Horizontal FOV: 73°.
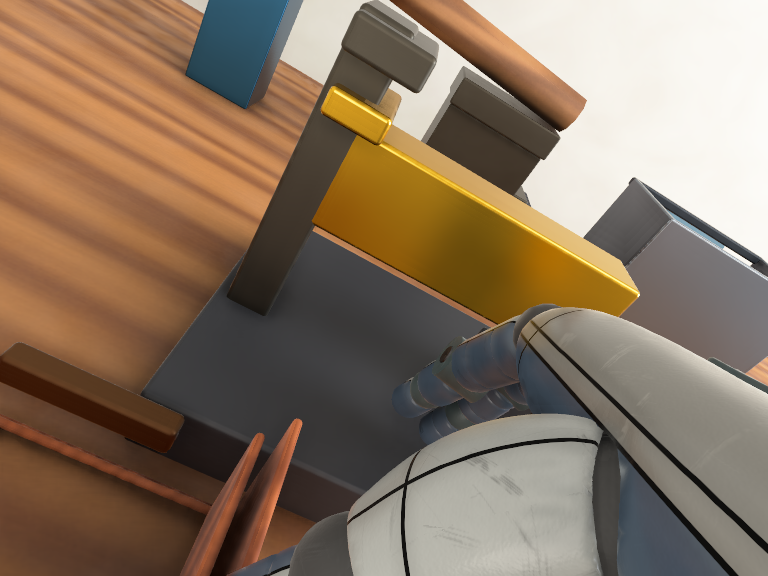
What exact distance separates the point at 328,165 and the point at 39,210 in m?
0.159

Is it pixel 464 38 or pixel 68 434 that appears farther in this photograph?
pixel 464 38

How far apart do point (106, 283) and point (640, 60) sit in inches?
76.12

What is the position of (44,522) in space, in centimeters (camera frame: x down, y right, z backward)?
(7.1, -10.3, -15.8)

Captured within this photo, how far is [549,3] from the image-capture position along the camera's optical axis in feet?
5.494

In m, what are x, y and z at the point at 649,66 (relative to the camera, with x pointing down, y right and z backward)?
(-0.737, 0.883, -1.735)

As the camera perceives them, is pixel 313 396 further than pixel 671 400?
Yes

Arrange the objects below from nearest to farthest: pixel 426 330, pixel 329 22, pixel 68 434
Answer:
1. pixel 68 434
2. pixel 426 330
3. pixel 329 22

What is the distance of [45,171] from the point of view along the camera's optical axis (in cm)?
27.7

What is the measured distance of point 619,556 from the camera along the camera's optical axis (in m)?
0.067

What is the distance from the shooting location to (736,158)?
1.853 m

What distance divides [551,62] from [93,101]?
172.1cm

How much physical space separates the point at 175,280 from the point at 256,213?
101 mm

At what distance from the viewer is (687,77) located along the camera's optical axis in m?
1.740

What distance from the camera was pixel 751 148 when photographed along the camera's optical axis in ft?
6.007

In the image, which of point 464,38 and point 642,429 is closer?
point 642,429

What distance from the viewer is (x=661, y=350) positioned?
0.290ft

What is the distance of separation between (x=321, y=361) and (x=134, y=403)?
0.278 ft

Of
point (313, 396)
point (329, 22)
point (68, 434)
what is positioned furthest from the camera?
point (329, 22)

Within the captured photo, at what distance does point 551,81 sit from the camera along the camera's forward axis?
44.9 cm

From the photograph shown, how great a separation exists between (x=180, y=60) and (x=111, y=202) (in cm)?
26.6

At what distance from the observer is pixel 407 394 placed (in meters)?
0.190

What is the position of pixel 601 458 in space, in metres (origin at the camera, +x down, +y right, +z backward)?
(0.025, 0.032, -0.076)
